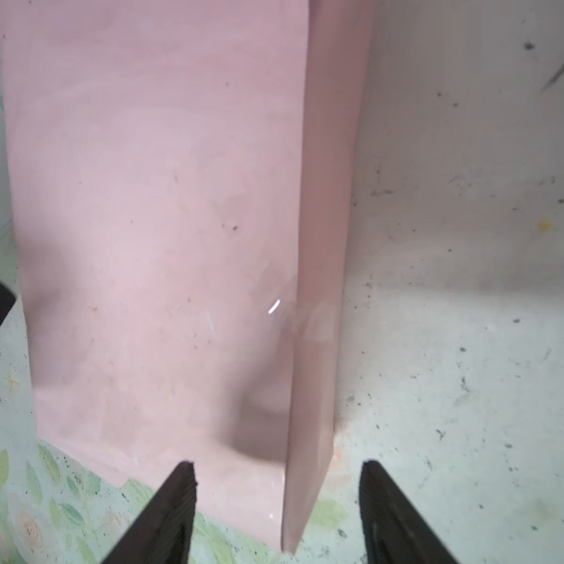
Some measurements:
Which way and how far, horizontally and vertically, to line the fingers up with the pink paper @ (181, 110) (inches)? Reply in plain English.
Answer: The alignment correction needed for the pink paper @ (181, 110) in the gripper's frame is 1.1 inches left and 3.6 inches up.
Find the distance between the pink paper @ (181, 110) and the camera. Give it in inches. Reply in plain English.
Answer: Looking through the camera, the pink paper @ (181, 110) is about 3.7 inches away.
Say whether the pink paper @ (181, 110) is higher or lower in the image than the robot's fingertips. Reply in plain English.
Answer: In the image, the pink paper @ (181, 110) appears higher than the robot's fingertips.
